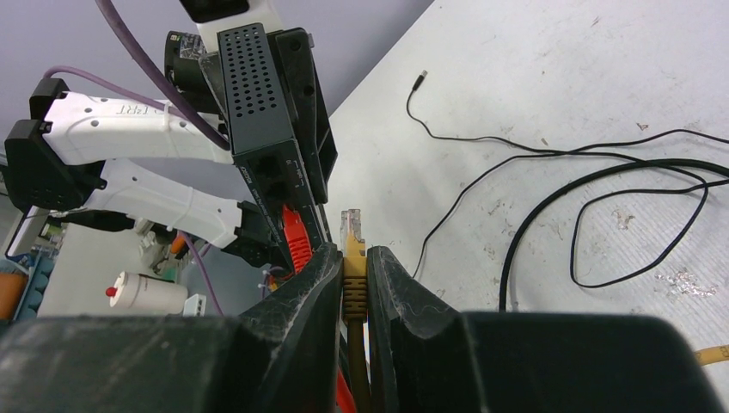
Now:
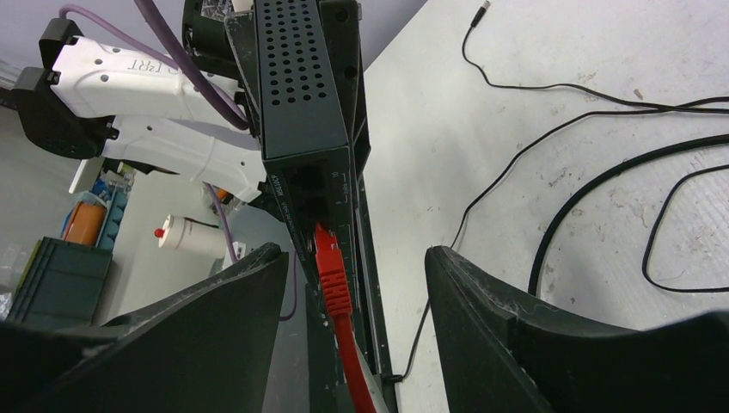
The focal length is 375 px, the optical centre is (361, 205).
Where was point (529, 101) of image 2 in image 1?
[465, 148]
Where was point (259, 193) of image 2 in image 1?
[235, 237]
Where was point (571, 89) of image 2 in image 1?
[495, 140]
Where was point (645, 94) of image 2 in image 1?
[549, 141]
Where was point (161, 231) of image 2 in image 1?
[113, 290]
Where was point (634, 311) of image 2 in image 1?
[561, 307]
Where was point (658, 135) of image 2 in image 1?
[561, 171]
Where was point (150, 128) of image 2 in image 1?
[135, 179]
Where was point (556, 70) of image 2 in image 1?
[484, 125]
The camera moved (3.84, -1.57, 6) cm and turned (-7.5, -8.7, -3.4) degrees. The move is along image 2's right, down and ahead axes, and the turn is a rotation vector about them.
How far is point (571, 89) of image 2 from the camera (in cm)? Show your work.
Same point in image 1: (495, 140)
Lens distortion: small
With the camera's turn undone = (495, 140) rotated by (7.5, 8.7, 3.4) degrees = (575, 92)
Disparity in x = 575 - 571 = 4 px, too small to triangulate
Depth by eye ≈ 36.9 cm
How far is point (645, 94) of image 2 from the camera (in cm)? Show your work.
Same point in image 1: (549, 141)
Lens distortion: small
With the camera's turn undone = (549, 141) rotated by (7.5, 8.7, 3.4) degrees = (640, 95)
Disparity in x = 640 - 645 = -5 px, too small to triangulate
Depth by eye ≈ 31.4 cm
